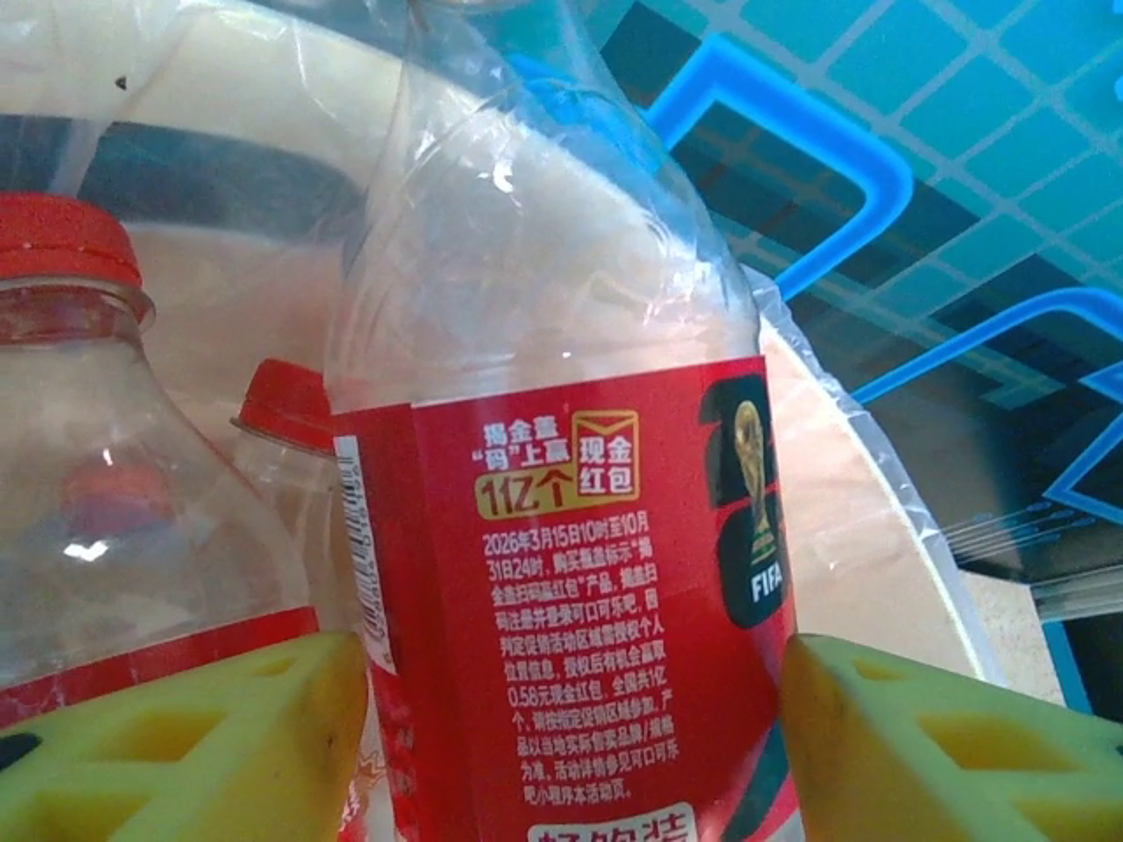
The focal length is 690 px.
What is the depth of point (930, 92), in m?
0.223
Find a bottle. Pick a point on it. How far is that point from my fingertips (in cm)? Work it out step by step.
Where the fingertips would meet: at (570, 670), depth: about 9.3 cm
Bottle: at (548, 390), depth: about 7.3 cm
Forward = object depth - fingertip depth = 7.3 - 9.3 = -2.0 cm
Right of the fingertips: about -0.3 cm
Down from the fingertips: about -3.7 cm
Total distance = sqrt(forward^2 + right^2 + down^2) = sqrt((-2.0)^2 + (-0.3)^2 + (-3.7)^2) = 4.2 cm
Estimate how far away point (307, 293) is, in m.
0.167
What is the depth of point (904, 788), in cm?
6.1
